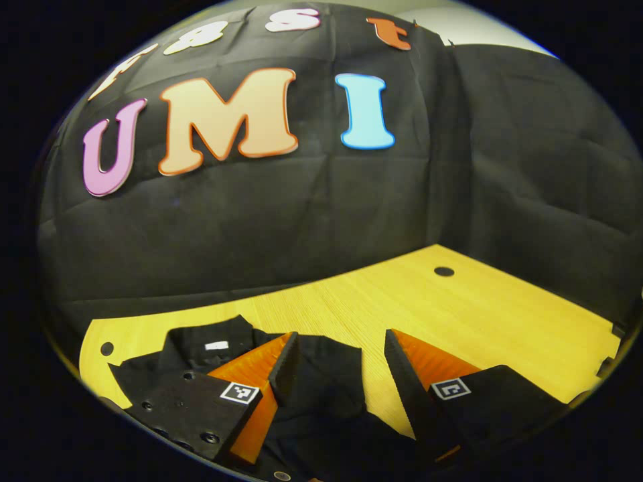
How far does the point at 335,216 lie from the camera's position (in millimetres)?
513

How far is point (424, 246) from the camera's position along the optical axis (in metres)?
0.58

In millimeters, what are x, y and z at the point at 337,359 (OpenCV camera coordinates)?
(19, 195, 264)

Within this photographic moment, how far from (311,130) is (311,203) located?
0.20 metres

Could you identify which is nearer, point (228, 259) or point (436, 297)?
point (436, 297)

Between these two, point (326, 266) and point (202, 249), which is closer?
point (202, 249)

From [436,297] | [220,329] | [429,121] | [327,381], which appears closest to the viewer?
[327,381]

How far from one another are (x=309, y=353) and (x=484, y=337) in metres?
0.30

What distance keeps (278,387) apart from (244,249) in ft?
1.50

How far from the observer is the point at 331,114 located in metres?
0.43

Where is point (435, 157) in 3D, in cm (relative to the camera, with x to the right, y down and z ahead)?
(31.2, -26.7, 48.6)

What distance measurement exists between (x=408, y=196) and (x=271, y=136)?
0.39 m

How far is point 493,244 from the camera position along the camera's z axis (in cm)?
54.5

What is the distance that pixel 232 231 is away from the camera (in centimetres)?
48.4

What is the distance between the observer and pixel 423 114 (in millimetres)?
445

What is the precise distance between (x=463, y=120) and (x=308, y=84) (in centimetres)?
45.2

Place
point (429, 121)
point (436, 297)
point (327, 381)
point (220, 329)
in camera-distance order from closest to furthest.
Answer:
point (327, 381)
point (220, 329)
point (436, 297)
point (429, 121)

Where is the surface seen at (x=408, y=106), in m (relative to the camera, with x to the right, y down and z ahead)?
(0.228, -0.427, 0.436)

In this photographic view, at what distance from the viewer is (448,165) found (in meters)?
0.48

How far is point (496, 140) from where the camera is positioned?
0.42 m

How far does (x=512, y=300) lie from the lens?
306 millimetres

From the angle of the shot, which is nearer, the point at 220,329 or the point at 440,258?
the point at 220,329

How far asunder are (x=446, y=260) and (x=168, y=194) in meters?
0.76
